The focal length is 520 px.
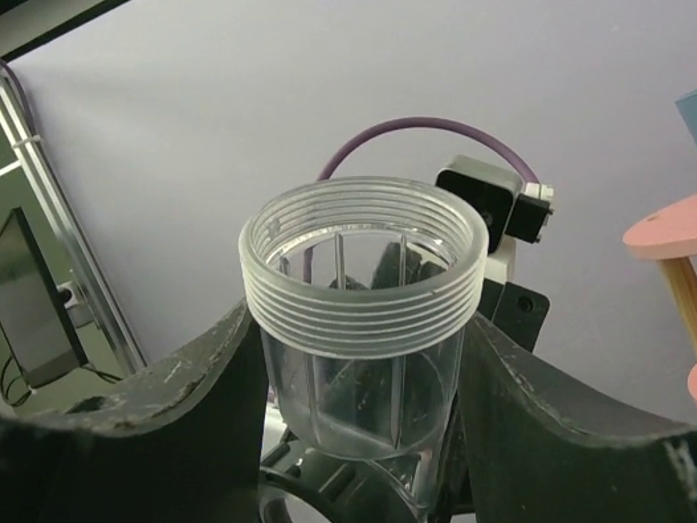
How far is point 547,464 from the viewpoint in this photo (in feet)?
0.242

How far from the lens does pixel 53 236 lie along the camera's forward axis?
826 mm

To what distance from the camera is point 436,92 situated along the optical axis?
69.1 cm

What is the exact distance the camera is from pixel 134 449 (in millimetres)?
64

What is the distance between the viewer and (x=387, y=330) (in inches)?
4.23

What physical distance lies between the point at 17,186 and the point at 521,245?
2.294 m

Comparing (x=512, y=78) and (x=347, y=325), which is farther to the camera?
(x=512, y=78)

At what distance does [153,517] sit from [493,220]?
233mm

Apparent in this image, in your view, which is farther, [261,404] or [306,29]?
[306,29]

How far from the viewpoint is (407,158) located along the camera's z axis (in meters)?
0.703

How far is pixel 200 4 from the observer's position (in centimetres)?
73.2

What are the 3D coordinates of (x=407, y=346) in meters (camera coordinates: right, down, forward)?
(0.013, 0.018, 0.111)

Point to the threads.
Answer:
[365, 276]

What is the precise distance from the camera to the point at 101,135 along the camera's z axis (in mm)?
778

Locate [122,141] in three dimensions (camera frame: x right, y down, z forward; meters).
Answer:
(-0.332, -0.178, 0.773)

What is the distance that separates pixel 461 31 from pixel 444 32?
0.075ft

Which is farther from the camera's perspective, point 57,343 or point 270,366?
point 57,343

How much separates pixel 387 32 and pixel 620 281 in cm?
46.0
